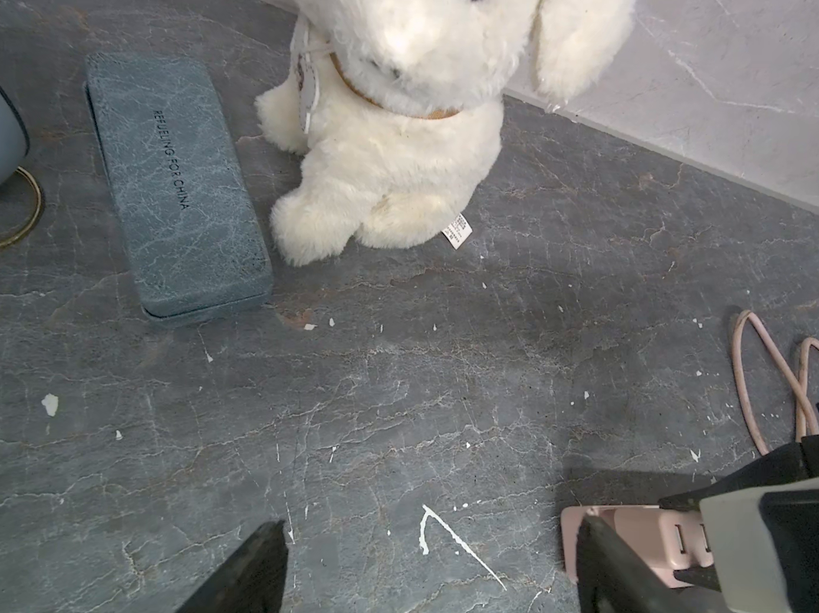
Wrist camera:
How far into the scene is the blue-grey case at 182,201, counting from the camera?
22.1 centimeters
